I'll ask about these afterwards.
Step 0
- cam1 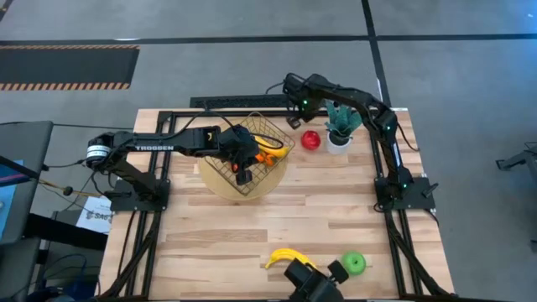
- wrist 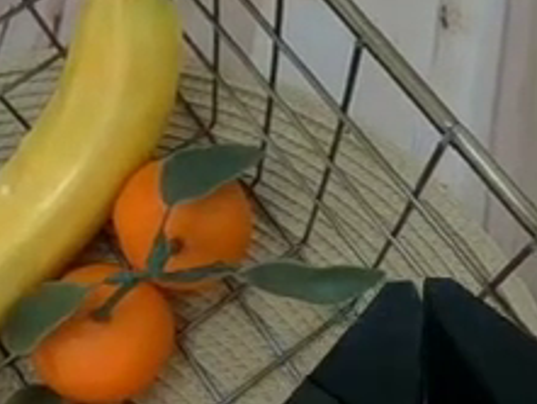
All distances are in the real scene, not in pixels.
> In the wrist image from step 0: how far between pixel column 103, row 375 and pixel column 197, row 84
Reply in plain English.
About 0.119 m, straight-line.
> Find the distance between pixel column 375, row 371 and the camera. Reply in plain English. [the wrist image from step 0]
About 0.076 m.
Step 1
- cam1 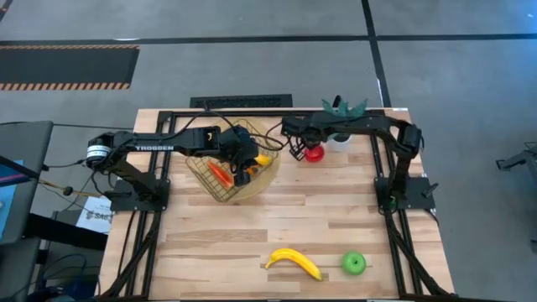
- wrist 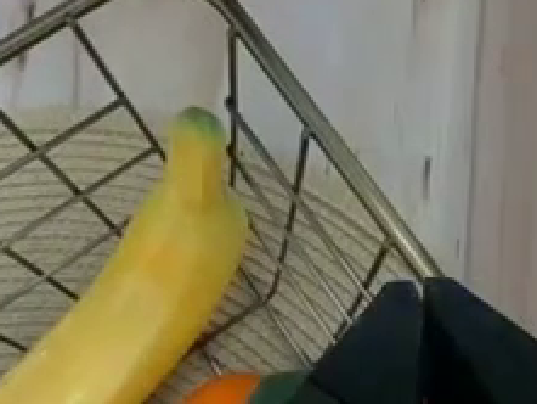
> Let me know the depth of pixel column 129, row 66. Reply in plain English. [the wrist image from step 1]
Approximately 0.308 m.
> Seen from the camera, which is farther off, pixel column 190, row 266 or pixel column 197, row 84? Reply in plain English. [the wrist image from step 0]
Pixel column 197, row 84, it's more distant.
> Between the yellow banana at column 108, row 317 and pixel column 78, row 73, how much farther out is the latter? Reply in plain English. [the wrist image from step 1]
Looks like 0.085 m.
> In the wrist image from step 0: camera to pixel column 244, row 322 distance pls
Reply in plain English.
Approximately 0.278 m.
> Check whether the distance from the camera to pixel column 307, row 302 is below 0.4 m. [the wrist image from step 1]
yep
